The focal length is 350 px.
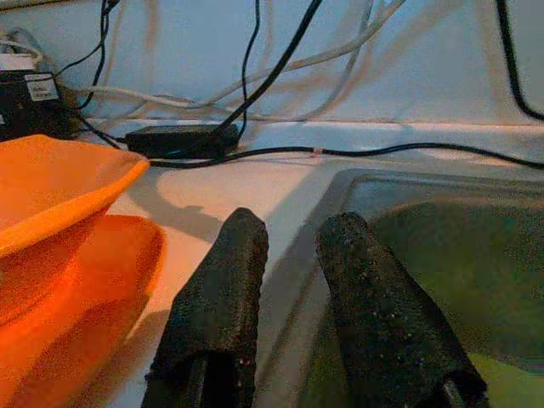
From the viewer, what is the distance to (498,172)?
0.310 metres

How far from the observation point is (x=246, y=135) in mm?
413

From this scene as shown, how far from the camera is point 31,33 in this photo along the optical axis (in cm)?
50.2

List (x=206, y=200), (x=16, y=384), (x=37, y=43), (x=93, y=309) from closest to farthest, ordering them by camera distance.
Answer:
(x=16, y=384) → (x=93, y=309) → (x=206, y=200) → (x=37, y=43)

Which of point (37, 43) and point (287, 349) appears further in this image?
point (37, 43)

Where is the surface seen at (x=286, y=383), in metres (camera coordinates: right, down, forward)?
(0.005, 0.067, 0.125)

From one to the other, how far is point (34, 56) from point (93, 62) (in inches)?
3.89

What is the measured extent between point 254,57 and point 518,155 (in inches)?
10.98

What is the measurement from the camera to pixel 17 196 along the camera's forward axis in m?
0.208

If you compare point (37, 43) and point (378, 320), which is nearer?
point (378, 320)

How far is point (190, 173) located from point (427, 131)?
0.246 meters

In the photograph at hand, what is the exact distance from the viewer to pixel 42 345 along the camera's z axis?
0.469ft

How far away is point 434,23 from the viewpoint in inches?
12.01

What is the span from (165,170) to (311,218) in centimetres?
19.0

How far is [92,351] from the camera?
0.137 metres

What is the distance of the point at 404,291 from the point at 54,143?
0.238 meters

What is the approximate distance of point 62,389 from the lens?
12.3 centimetres

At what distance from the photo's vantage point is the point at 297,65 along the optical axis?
339mm

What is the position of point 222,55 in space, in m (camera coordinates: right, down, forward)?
(-0.058, -0.163, 0.388)

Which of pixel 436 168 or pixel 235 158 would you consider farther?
pixel 235 158

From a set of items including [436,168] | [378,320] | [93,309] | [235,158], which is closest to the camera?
[378,320]

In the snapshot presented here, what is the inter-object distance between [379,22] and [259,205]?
0.176 meters

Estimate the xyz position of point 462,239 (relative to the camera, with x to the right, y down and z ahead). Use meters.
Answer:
(0.151, 0.031, 0.272)
